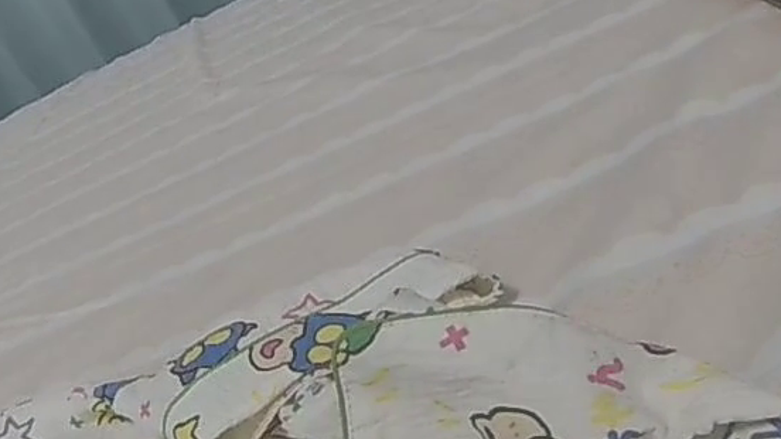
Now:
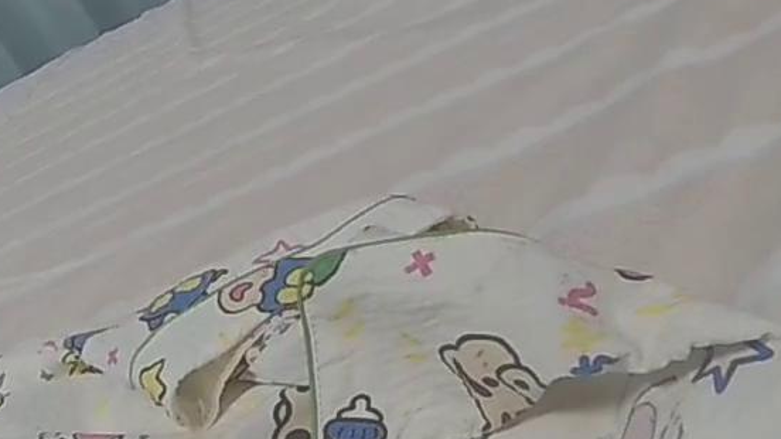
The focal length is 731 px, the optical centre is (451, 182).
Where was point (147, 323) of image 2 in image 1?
[180, 377]
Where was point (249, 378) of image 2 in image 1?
[282, 435]
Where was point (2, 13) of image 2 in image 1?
[15, 33]
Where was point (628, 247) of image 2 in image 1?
[648, 308]
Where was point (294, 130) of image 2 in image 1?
[315, 173]
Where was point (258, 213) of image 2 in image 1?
[281, 259]
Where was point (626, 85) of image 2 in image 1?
[643, 137]
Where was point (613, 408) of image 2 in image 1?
out of view
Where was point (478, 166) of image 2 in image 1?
[500, 218]
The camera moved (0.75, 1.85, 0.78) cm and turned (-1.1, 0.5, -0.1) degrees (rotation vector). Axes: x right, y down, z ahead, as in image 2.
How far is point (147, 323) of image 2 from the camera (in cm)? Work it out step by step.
Same point in image 1: (180, 377)
Lens distortion: too large to triangulate
Depth by eye ≈ 28.1 cm
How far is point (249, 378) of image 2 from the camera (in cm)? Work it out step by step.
Same point in image 1: (282, 435)
Lens distortion: too large to triangulate
Depth by eye ≈ 24.1 cm
